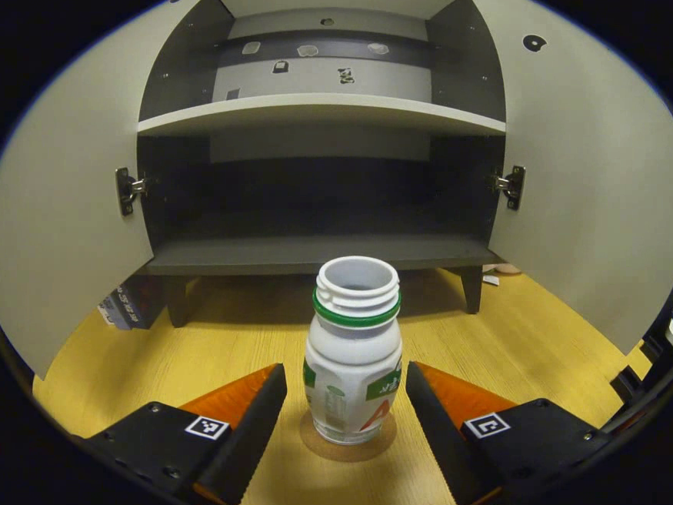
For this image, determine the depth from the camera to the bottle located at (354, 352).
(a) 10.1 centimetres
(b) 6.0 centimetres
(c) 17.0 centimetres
(a)
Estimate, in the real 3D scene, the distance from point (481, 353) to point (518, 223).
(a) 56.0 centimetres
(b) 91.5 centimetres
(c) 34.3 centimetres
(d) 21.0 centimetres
(d)
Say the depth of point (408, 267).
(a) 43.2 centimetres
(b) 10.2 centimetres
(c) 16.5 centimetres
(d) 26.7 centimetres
(d)
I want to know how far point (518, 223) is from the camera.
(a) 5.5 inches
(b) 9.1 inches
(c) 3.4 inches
(b)
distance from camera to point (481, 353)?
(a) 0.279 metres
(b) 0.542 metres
(a)
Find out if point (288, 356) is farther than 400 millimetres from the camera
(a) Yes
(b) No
(b)
